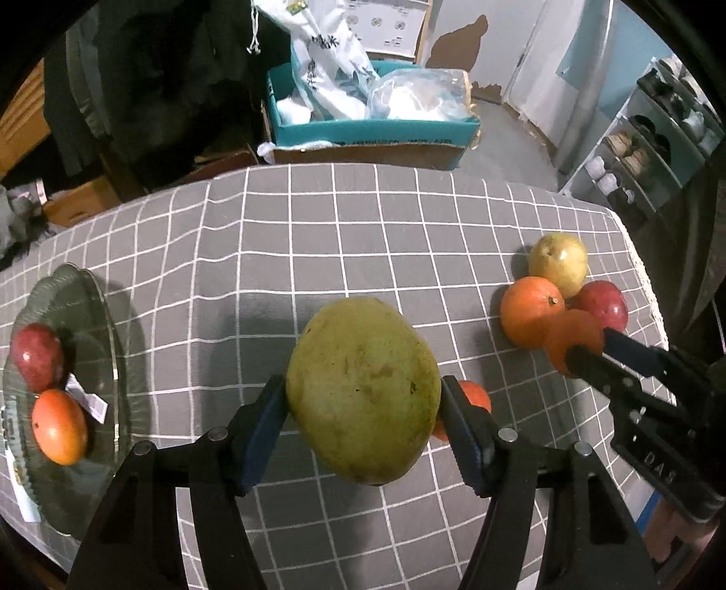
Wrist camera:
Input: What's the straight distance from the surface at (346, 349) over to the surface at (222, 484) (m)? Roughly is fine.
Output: 0.06 m.
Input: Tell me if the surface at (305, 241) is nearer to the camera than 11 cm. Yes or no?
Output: No.
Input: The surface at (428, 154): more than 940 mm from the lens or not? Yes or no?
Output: No.
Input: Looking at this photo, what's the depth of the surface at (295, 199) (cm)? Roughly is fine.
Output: 23 cm.
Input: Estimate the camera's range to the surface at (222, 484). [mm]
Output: 50 mm.
